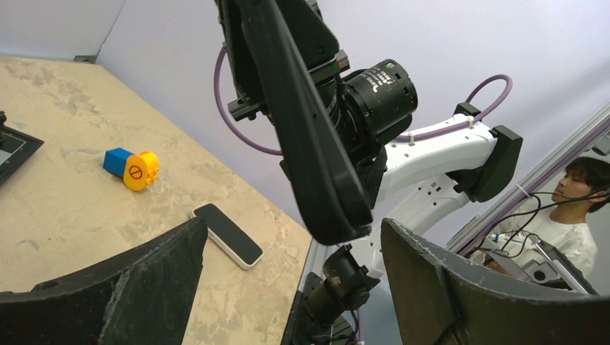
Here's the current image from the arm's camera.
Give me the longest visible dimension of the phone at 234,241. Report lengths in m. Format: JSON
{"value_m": 0.150}
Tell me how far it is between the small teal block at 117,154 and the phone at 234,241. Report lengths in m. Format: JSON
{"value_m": 0.245}
